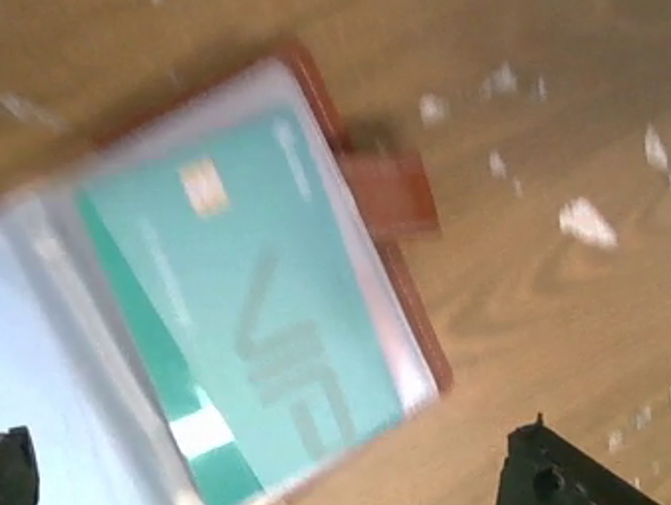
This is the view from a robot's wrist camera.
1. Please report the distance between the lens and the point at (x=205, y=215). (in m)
Maybe 0.173 m.
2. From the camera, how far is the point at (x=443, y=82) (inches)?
Its depth is about 8.4 in.
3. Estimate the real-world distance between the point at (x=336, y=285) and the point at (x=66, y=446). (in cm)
Around 7.2 cm.
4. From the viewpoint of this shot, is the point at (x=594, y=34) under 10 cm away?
No
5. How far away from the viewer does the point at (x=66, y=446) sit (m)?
0.172 m.
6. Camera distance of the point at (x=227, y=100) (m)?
I'd estimate 0.172 m.
